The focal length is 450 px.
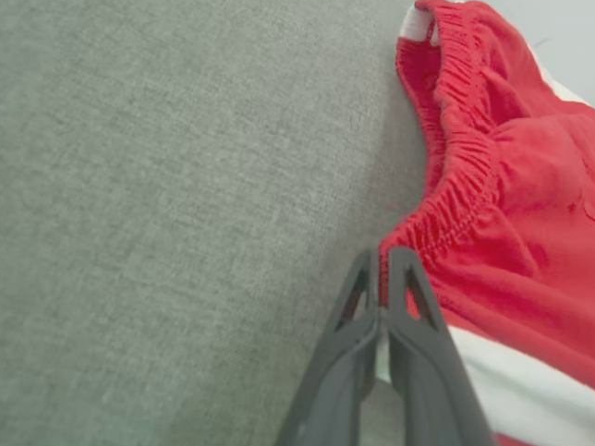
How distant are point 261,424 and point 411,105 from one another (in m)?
0.165

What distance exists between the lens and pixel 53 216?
0.409 feet

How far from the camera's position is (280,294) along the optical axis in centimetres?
13.6

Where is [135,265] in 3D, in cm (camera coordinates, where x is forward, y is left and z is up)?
(12.5, 4.2, -1.1)

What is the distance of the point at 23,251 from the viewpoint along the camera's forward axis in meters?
0.118

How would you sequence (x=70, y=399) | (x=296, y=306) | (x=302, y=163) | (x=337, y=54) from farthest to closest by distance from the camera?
(x=337, y=54)
(x=302, y=163)
(x=296, y=306)
(x=70, y=399)

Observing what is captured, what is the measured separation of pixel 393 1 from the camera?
30.5 cm

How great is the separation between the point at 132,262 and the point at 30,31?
8.2 cm

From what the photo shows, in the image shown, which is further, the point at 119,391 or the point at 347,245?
the point at 347,245

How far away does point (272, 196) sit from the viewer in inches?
6.02

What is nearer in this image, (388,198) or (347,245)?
(347,245)

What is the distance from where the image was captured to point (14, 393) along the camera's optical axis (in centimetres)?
10.3

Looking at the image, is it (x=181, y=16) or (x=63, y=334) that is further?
(x=181, y=16)

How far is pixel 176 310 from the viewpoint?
0.123 m

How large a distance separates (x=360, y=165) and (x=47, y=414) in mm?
127

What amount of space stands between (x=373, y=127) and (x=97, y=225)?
0.118 metres

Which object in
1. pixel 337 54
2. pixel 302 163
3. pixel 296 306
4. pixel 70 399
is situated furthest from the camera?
pixel 337 54

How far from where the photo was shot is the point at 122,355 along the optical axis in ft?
0.373

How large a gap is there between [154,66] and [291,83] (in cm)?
5.2

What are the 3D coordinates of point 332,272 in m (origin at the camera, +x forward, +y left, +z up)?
(0.146, -0.012, -0.016)

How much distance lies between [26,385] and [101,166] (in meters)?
0.060

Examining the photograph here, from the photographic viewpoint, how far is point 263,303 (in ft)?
0.435

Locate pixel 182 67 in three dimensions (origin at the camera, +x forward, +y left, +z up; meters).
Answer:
(0.168, 0.039, 0.054)
